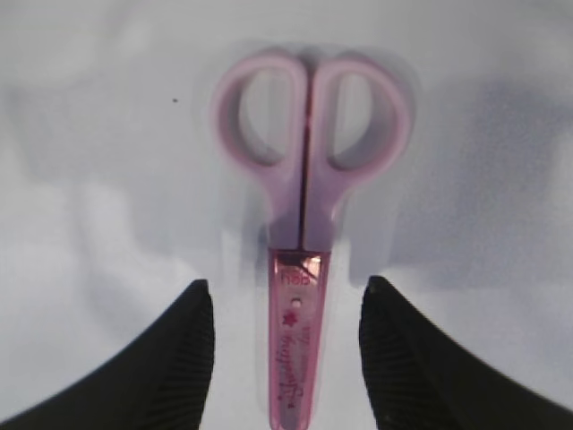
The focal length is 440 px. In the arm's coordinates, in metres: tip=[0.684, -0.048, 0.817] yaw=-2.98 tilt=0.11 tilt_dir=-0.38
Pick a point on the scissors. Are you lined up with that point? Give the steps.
Scissors: pixel (303, 269)
Where the gripper would land: (286, 270)
Offset right in the image ≈ 0.005 m
Offset up in the image ≈ 0.000 m
Image right, in the arm's axes = (cos(yaw), sin(yaw)) = (cos(-2.98), sin(-2.98)) = (-0.987, -0.161)
Image up, in the arm's axes = (-sin(yaw), cos(yaw)) = (0.161, -0.987)
Move = offset right × image right + offset up × image up = 0.005 × (-0.987, -0.161) + 0.000 × (0.161, -0.987) = (-0.005, -0.001) m
Target = tip + move = (0.684, -0.048) + (-0.005, -0.001) = (0.679, -0.049) m
Distance to move = √((-0.005)² + (-0.001)²) = 0.005 m
Lined up (within 0.02 m)? 0.005 < 0.02, so yes
